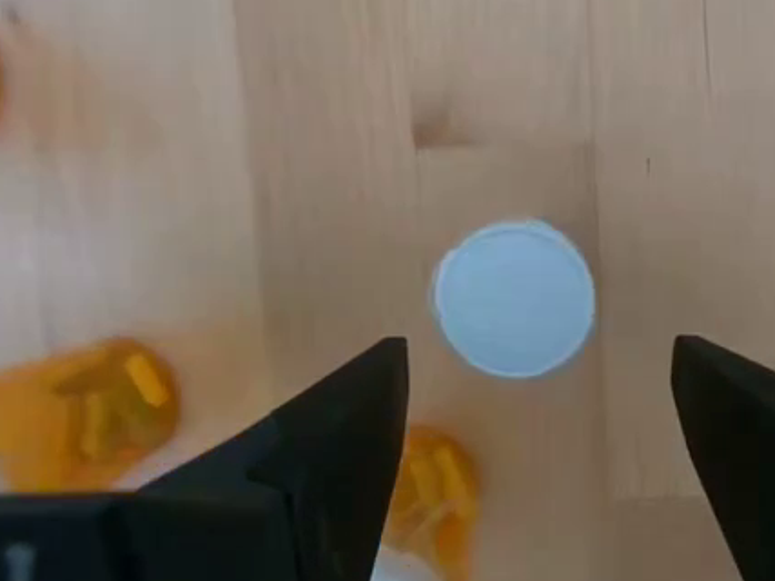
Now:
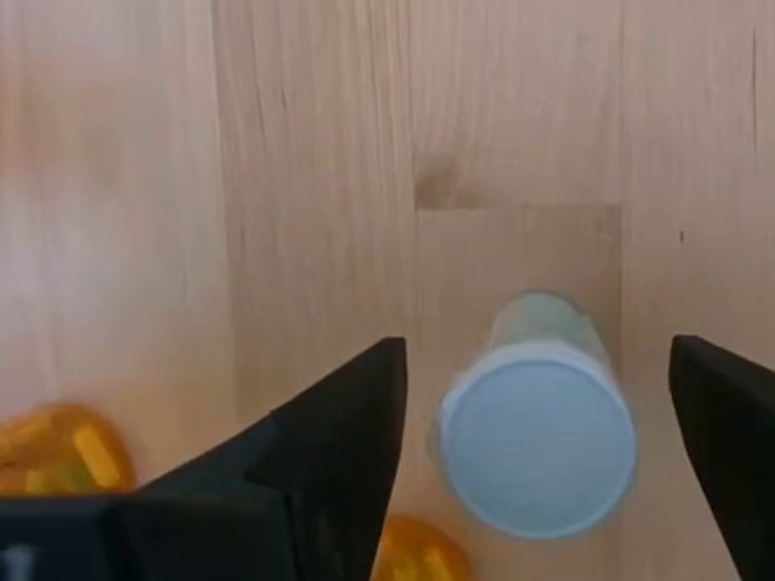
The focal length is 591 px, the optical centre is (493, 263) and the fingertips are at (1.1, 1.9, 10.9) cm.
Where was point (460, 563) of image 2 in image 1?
[466, 464]
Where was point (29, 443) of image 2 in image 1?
[87, 372]
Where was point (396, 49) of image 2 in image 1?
[393, 7]
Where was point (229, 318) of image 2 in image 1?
[256, 262]
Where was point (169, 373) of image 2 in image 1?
[207, 309]
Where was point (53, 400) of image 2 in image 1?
[106, 335]
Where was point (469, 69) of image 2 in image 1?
[457, 19]
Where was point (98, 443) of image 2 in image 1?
[148, 370]
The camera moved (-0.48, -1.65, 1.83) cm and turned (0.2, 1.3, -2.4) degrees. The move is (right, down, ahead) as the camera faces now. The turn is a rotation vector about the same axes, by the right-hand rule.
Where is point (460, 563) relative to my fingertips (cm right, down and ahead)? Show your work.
In image 1: (466, 464)
Lens distortion: small
With the camera's turn undone = (466, 464) rotated by (-0.2, -1.3, 2.4) degrees = (444, 465)
Disparity in y = 465 - 563 = -98 px
Pixels from centre = 465 - 263 = 202 px
Depth = (focal length * move down - pixels from centre * move ahead) / disparity = (591 * (-1.65) - 202 * 1.83) / (-98) = (-975.15 - 369.66) / (-98) = -1344.81 / (-98) = 13.7 cm
Right of the camera = (x - centre x) * depth / focal length = (460 - 493) * 13.7 / 591 = -0.8 cm
Down from the camera = (y - centre y) * depth / focal length = (563 - 263) * 13.7 / 591 = 7.0 cm
Offset = (right, down, depth) - fingertips = (-0.8, 7.0, 13.7) - (1.1, 1.9, 10.9) = (-1.9, 5.1, 2.8) cm
If I closed now, would that point be between the fingertips? no
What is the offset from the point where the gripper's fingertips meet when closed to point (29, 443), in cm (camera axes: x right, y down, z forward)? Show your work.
In image 1: (87, 372)
Lens distortion: small
With the camera's turn undone = (87, 372) rotated by (-0.2, -1.3, 2.4) degrees = (62, 358)
Disparity in y = 358 - 443 = -85 px
Pixels from centre = 358 - 263 = 95 px
Depth = (focal length * move down - pixels from centre * move ahead) / disparity = (591 * (-1.65) - 95 * 1.83) / (-85) = (-975.15 - 173.85) / (-85) = -1149 / (-85) = 13.5 cm
Right of the camera ~ -10.8 cm
Down from the camera ~ 4.2 cm
Offset = (right, down, depth) - fingertips = (-10.8, 4.2, 13.5) - (1.1, 1.9, 10.9) = (-11.9, 2.3, 2.6) cm
If I closed now, would that point be between the fingertips? no
